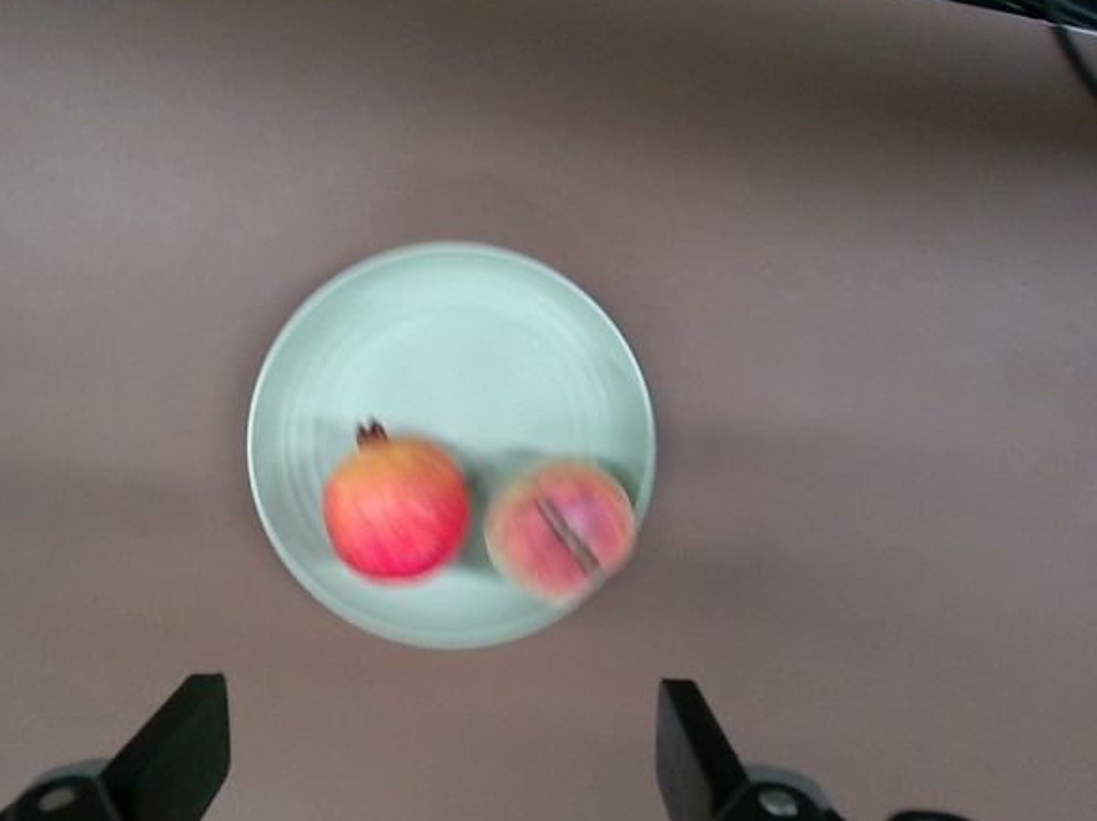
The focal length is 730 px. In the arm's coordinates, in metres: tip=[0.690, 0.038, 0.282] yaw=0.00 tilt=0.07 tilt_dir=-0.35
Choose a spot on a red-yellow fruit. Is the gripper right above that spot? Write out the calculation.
Red-yellow fruit: pixel (393, 501)
Where the gripper would land: (444, 491)
Offset right in the picture ≈ -0.025 m
Offset up in the picture ≈ -0.002 m
Picture right, in the arm's axes = (cos(yaw), sin(yaw)) = (cos(0.00), sin(0.00)) = (1.000, 0.000)
Picture up, in the arm's axes = (-sin(yaw), cos(yaw)) = (0.000, 1.000)
Move = offset right × picture right + offset up × picture up = -0.025 × (1.000, 0.000) + (-0.002) × (0.000, 1.000) = (-0.025, -0.002) m
Target = tip + move = (0.690, 0.038) + (-0.025, -0.002) = (0.665, 0.036) m
Length of the move = √((-0.025)² + (-0.002)²) = 0.025 m
Lined up (within 0.02 m)? 0.025 ≥ 0.02, so no
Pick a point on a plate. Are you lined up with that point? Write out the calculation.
Plate: pixel (461, 342)
Where the gripper would land: (444, 491)
Offset right in the picture ≈ 0.012 m
Offset up in the picture ≈ 0.073 m
Picture right, in the arm's axes = (cos(yaw), sin(yaw)) = (cos(0.00), sin(0.00)) = (1.000, 0.000)
Picture up, in the arm's axes = (-sin(yaw), cos(yaw)) = (0.000, 1.000)
Move = offset right × picture right + offset up × picture up = 0.012 × (1.000, 0.000) + 0.073 × (0.000, 1.000) = (0.012, 0.073) m
Target = tip + move = (0.690, 0.038) + (0.012, 0.073) = (0.702, 0.111) m
Length of the move = √(0.012² + 0.073²) = 0.074 m
Lined up (within 0.02 m)? 0.074 ≥ 0.02, so no
